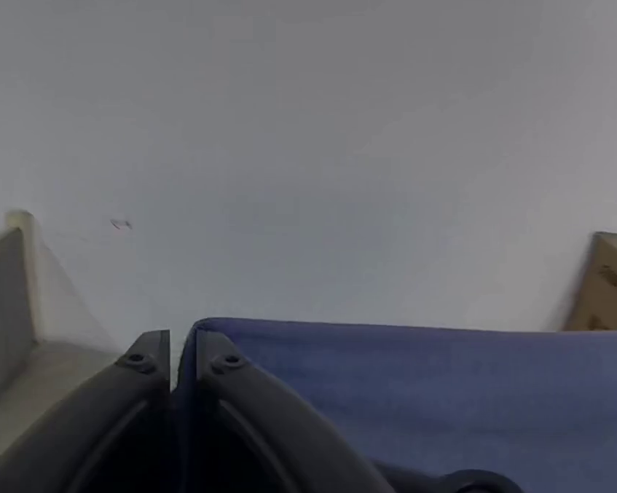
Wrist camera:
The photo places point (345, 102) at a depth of 83.6 centimetres.
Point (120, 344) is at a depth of 105.6 centimetres.
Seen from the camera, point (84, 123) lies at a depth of 80.8 centimetres.
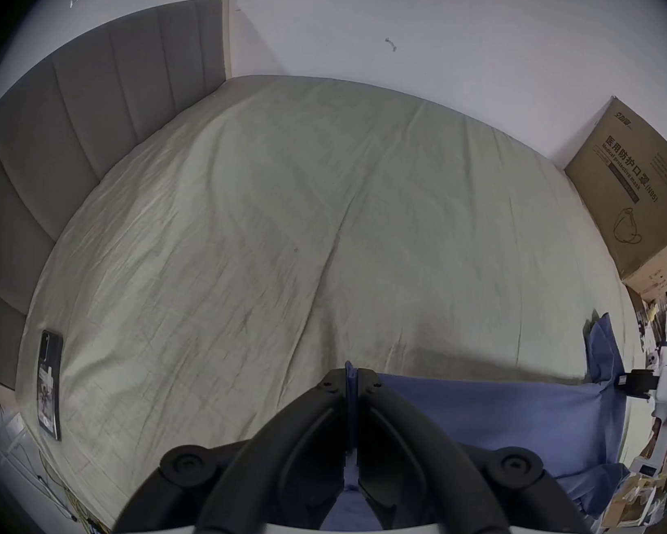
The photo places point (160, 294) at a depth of 21.5 centimetres.
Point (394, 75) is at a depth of 60.8 centimetres.
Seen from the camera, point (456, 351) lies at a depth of 21.2 centimetres.
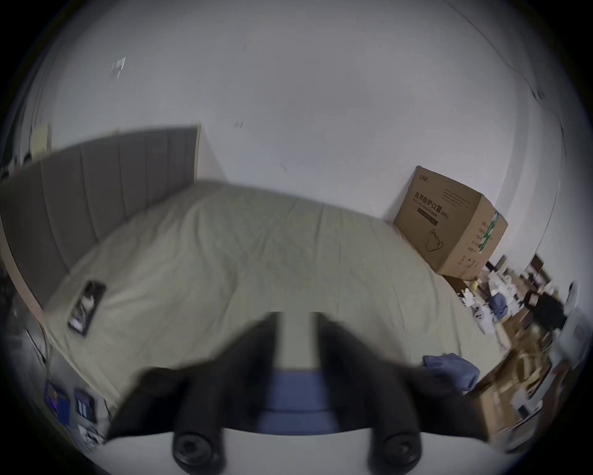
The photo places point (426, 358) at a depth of 31.9 centimetres.
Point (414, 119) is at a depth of 84.0 centimetres.
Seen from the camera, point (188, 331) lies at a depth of 27.1 centimetres.
